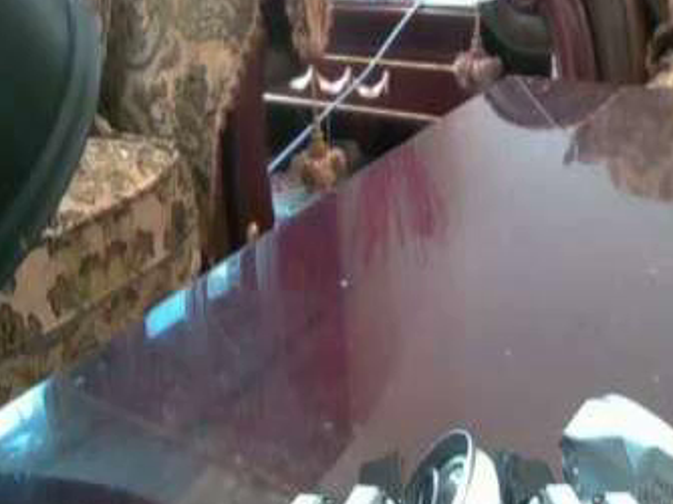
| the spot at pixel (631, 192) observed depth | 45.8 cm |
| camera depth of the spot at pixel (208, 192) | 93.7 cm |
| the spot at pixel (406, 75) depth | 144.2 cm |
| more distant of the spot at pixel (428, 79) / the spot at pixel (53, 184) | the spot at pixel (428, 79) |
